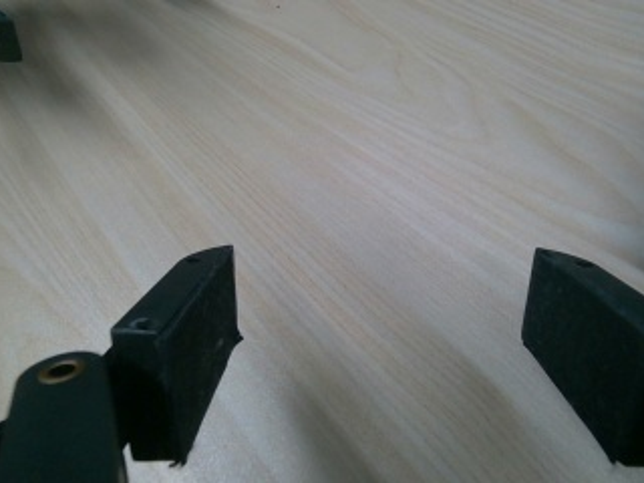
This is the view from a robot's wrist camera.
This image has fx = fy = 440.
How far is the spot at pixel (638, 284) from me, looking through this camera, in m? 0.123 m
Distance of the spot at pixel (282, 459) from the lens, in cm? 11.2 cm
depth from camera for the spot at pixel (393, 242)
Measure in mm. 143 mm
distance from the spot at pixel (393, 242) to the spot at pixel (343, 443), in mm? 63 mm
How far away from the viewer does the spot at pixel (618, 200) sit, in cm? 13.9 cm
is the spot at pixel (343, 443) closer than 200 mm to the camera yes
